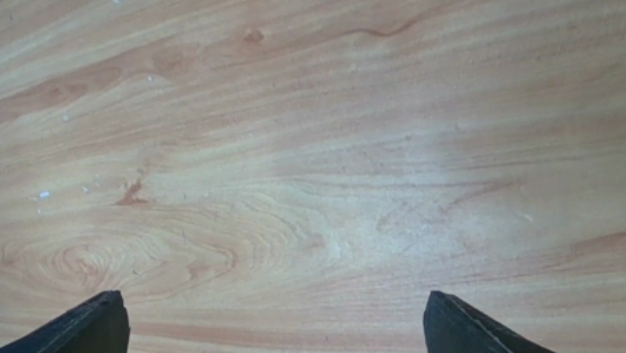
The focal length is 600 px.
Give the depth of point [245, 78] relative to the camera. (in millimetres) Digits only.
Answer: 261
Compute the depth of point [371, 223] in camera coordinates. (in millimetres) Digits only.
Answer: 244
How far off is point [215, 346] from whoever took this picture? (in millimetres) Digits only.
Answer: 301
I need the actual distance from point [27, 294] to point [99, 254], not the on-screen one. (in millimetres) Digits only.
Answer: 87
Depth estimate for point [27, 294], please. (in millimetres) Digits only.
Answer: 378
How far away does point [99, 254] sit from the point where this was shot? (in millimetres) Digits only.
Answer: 333
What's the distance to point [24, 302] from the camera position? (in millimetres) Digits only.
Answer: 381
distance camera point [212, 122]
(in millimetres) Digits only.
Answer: 275
